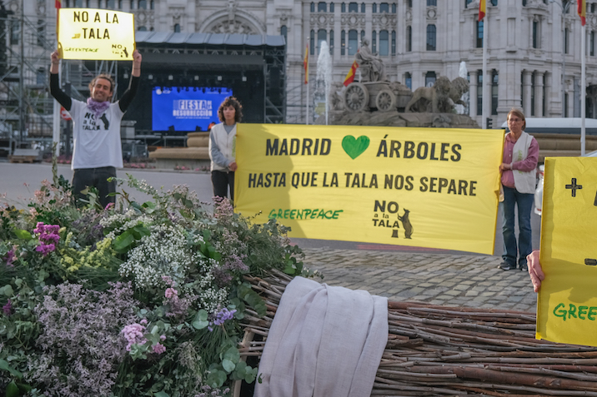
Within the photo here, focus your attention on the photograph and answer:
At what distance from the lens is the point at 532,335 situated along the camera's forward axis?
3652mm

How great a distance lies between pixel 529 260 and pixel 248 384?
1685 millimetres

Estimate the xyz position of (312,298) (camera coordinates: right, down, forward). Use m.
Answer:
(0.07, 0.50, 3.76)

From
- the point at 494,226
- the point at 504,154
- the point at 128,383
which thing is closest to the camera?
the point at 128,383

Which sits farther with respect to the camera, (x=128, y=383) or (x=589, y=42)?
(x=589, y=42)

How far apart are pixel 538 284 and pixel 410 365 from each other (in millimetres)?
1047

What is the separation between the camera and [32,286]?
3.63m

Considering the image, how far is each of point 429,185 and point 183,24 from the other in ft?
229

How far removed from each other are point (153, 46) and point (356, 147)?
32809 millimetres

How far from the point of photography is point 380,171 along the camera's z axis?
7.17 m

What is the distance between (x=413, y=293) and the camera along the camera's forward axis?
21.7ft

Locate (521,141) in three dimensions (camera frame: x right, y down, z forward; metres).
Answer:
(2.48, -0.64, 8.06)

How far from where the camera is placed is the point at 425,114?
25.8m

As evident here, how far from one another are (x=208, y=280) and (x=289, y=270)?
601 millimetres

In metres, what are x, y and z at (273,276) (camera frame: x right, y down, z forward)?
(-0.13, 0.41, 4.02)

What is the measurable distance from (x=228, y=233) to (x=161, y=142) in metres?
36.9

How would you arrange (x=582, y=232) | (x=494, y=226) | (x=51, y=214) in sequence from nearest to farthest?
(x=582, y=232) < (x=51, y=214) < (x=494, y=226)

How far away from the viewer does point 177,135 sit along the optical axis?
38.9m

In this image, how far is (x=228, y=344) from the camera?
3521mm

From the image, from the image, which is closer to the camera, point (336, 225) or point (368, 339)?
point (368, 339)

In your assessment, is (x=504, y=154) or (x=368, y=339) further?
(x=504, y=154)

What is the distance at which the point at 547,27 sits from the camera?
7203 centimetres

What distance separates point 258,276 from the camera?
3.99 meters
